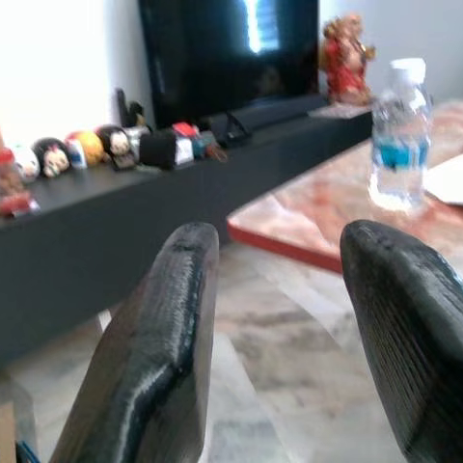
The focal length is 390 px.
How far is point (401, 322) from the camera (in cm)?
6.7
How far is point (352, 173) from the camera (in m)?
0.52
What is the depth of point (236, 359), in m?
1.19
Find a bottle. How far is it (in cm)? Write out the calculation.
Pixel: (403, 108)
Opposite edges: (397, 209), (405, 59)
Size in pixels = sqrt((405 - 397)**2 + (209 - 59)**2) = 150 px
Real size ~ 14.3 cm
Distance = focal length * real size / size in pixels = 390 * 14.3 / 150 = 37.2 cm
